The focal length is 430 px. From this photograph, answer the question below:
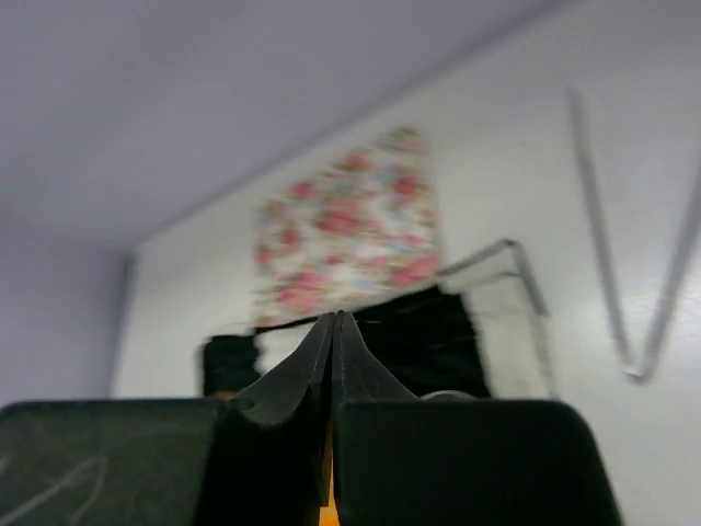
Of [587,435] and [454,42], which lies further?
[454,42]

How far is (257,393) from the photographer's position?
0.080 m

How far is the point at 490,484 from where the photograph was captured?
3.0 cm

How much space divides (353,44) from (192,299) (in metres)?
0.490

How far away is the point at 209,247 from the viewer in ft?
2.537

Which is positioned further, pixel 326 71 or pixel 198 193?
pixel 198 193

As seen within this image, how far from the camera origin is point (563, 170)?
1.400ft

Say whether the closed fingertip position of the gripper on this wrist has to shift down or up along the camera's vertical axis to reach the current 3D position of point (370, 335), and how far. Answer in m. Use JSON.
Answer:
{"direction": "down", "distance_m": 0.059}

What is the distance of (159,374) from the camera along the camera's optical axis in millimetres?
746

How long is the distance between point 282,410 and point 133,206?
888mm

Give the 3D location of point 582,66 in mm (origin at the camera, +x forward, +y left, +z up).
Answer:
(448, -240, 209)

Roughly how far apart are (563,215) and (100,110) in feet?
2.033

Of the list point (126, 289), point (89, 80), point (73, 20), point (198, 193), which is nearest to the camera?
point (73, 20)

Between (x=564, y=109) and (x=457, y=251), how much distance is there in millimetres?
184

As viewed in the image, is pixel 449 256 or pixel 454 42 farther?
pixel 454 42

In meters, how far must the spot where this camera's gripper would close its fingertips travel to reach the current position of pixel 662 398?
0.309

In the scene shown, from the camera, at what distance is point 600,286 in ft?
1.229

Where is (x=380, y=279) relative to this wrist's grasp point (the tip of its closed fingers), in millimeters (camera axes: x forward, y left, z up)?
(372, -39, 3)

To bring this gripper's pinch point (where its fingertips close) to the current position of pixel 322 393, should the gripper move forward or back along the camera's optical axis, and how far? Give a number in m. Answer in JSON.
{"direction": "back", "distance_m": 0.068}

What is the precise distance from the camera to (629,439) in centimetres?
32.9

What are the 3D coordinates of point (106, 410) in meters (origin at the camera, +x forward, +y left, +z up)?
(0.034, 0.019, -0.011)

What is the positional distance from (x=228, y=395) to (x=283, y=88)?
0.425 metres

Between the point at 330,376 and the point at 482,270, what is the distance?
373 mm

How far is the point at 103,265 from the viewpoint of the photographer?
0.949 m

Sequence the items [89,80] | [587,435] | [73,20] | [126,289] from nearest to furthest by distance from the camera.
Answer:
1. [587,435]
2. [73,20]
3. [89,80]
4. [126,289]

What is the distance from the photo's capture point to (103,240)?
95.8cm

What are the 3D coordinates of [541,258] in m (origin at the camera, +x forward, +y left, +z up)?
(0.412, -0.180, 0.008)
